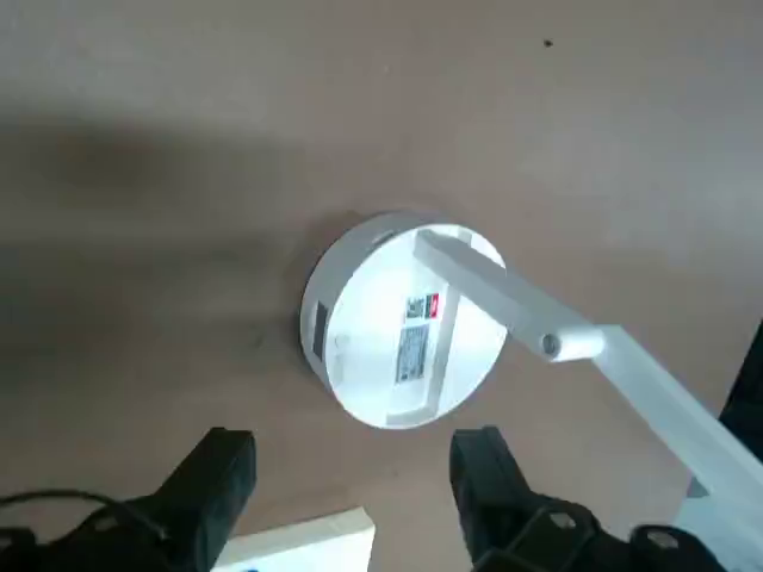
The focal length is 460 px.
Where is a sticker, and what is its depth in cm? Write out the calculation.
Position in the image: (411, 352)
Endpoints: (408, 380), (415, 326)
Size in the image = sqrt((415 - 408)^2 + (380 - 326)^2) = 54 px
True size: about 3.2 cm
Depth = focal length * true size / size in the image = 460 * 3.2 / 54 = 27.3 cm
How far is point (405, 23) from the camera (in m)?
0.223
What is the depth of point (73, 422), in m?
0.208
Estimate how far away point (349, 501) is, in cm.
30.7
